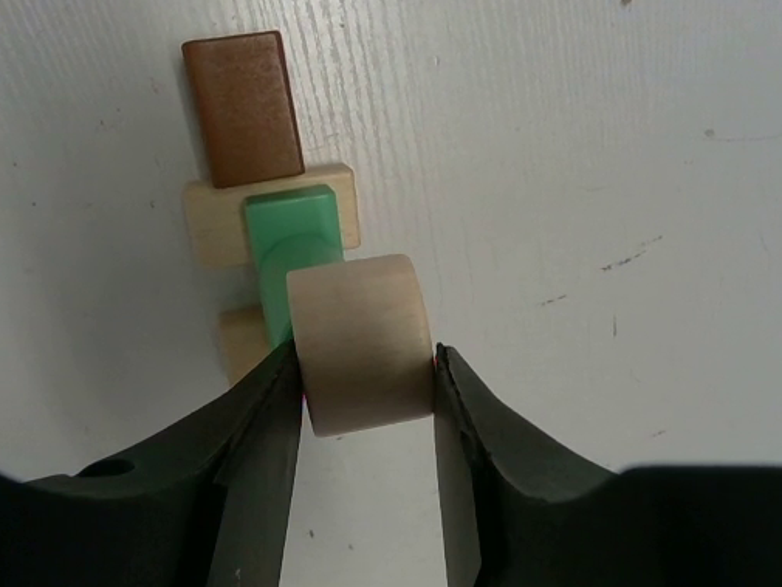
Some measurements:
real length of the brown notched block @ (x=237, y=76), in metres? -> ~0.044 metres.
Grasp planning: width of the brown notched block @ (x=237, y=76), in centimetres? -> ~2.8 centimetres.
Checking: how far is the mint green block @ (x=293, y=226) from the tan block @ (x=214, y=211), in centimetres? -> ~2.9 centimetres.
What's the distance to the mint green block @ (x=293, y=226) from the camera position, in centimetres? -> ~20.3 centimetres.
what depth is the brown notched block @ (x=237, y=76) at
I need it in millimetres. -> ~183 millimetres.
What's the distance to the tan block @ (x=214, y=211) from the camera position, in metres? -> ~0.207 metres.
